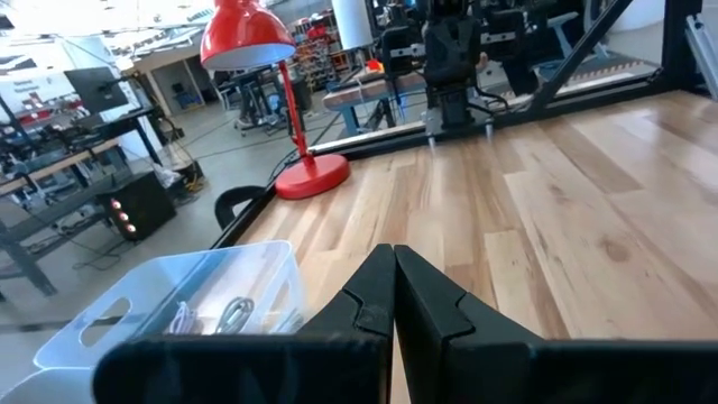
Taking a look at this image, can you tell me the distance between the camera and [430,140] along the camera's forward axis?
72.4cm

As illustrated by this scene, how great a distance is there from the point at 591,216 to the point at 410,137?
43.0cm

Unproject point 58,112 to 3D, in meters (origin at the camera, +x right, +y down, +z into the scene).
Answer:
(-2.992, -0.917, 3.552)

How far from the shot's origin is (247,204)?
0.663 m

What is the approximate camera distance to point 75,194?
3191 mm

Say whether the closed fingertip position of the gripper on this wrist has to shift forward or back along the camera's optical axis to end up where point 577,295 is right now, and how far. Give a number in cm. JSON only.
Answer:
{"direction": "forward", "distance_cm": 18.9}

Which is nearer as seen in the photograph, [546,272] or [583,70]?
[546,272]

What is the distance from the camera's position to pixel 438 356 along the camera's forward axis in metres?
0.064

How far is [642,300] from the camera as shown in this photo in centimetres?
27.6

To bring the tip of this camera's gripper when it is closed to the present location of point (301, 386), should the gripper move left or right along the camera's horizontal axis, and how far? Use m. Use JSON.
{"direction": "left", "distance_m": 0.016}

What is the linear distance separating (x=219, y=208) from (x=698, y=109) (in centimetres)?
79.1

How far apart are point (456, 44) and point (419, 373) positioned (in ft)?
1.582

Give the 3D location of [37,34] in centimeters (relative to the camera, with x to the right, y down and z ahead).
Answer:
(-350.1, -185.0, 389.4)

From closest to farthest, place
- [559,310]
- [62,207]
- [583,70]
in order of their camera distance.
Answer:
1. [559,310]
2. [583,70]
3. [62,207]

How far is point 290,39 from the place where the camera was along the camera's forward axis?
0.472 m

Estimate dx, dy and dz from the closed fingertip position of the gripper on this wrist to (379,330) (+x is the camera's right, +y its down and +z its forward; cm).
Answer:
(-0.7, 0.2, -4.9)

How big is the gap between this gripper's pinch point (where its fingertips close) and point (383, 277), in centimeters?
2.8

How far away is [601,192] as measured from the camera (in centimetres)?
41.9

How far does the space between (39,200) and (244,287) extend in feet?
12.289

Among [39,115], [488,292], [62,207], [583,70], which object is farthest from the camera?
[39,115]

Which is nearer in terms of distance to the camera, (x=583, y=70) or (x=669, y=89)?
(x=669, y=89)

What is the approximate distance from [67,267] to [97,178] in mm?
884

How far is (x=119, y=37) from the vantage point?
4456 mm

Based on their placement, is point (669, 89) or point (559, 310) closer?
point (559, 310)

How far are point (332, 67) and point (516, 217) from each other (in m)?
5.288

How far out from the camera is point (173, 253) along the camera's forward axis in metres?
2.898

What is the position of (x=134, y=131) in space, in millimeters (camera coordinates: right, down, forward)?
(-2485, -804, 3935)
